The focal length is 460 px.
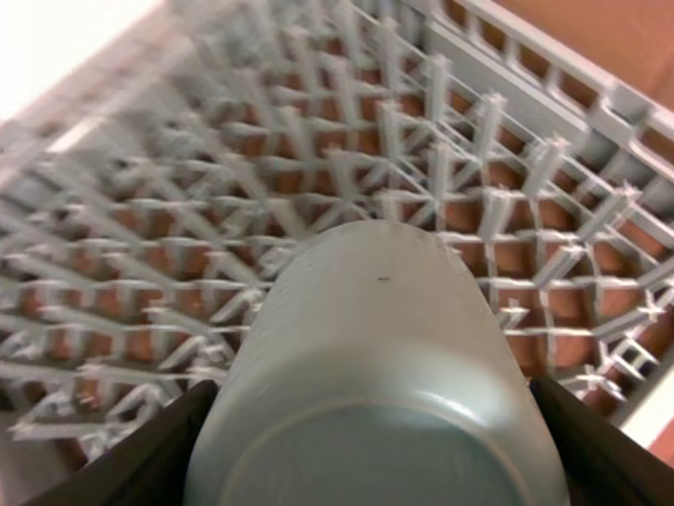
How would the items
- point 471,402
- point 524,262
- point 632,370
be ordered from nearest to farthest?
point 471,402, point 632,370, point 524,262

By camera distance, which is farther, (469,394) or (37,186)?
(37,186)

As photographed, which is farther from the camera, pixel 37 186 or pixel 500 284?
pixel 37 186

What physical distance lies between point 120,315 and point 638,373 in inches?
16.06

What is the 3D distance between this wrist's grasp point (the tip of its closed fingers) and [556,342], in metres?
0.290

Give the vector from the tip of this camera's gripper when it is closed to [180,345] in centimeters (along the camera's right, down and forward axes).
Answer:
(-13.2, 4.0, 28.2)

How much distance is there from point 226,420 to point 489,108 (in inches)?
12.26

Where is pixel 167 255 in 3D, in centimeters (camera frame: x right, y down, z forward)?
(-14.8, 0.2, 40.8)

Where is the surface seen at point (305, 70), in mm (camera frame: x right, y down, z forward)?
(-30, -173, 434)

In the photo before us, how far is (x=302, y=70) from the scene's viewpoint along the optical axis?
43.5 centimetres

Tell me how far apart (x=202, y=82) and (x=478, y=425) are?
457mm

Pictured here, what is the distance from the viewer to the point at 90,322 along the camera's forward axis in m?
0.389

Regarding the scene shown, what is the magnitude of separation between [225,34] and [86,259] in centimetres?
24.3

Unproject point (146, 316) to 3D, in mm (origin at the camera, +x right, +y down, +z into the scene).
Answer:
(-160, 54, 392)

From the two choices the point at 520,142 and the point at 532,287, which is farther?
the point at 520,142

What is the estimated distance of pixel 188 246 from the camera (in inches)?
16.10

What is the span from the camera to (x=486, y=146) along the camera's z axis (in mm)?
368

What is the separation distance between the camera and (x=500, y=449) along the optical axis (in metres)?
0.060

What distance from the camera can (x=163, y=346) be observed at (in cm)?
37.9

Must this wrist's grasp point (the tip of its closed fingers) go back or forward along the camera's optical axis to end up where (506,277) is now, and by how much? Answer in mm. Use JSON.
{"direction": "forward", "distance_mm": 263}

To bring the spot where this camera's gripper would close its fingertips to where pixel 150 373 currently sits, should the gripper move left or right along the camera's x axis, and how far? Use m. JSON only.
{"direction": "left", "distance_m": 0.149}

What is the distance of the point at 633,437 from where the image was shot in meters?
0.288

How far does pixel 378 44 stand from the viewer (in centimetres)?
42.8

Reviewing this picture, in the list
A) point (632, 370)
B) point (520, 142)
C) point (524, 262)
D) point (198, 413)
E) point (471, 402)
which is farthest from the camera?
point (520, 142)

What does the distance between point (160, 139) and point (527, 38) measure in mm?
335

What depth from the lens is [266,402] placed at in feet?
0.205

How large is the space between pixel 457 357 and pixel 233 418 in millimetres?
32
